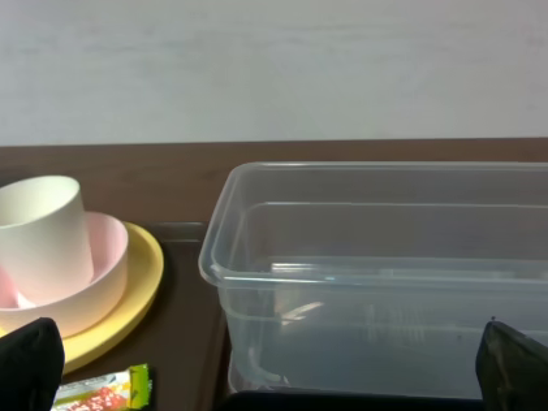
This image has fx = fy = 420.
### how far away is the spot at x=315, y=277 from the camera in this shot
0.244 metres.

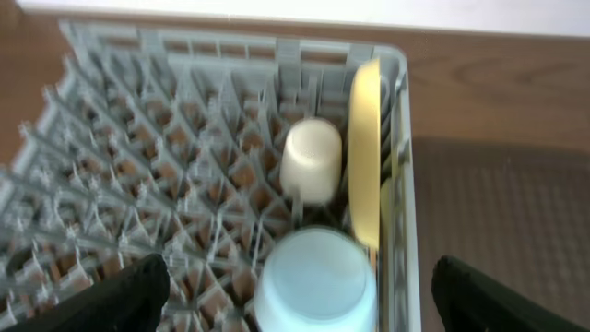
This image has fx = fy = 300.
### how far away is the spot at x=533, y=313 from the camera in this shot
0.060 metres.

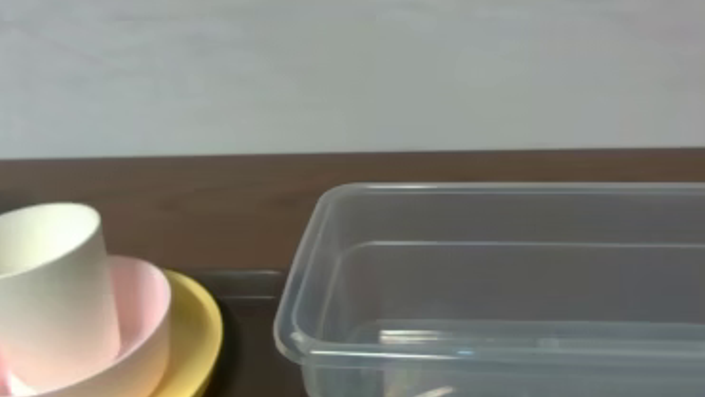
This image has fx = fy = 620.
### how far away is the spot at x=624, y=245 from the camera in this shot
0.347 metres.

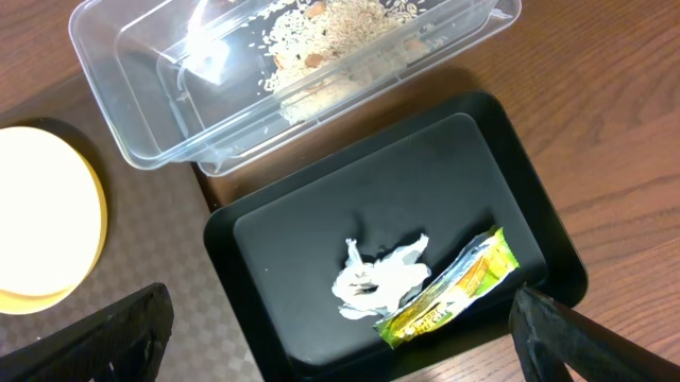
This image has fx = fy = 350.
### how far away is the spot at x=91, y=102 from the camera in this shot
0.357 metres.

